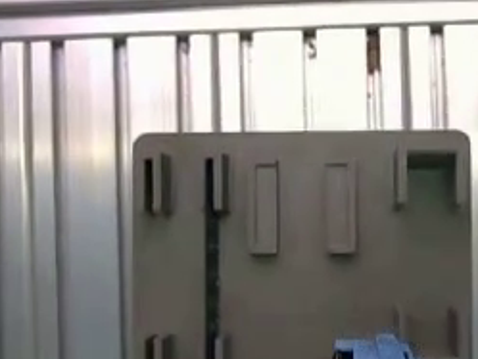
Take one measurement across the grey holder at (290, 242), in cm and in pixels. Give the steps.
True span ~ 20.5 cm
Opposite edges: (134, 310), (468, 308)
Span in the image = sqrt((468 - 134)**2 + (310 - 308)**2) = 334 px
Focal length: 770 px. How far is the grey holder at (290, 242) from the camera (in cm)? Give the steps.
Distance from the camera = focal length * true span / span in the image = 770 * 20.5 / 334 = 47.3 cm
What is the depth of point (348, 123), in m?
0.48
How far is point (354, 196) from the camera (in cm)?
45.9
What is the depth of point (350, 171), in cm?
45.6
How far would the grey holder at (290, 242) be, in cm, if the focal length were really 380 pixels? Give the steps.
Distance from the camera = focal length * true span / span in the image = 380 * 20.5 / 334 = 23.3 cm
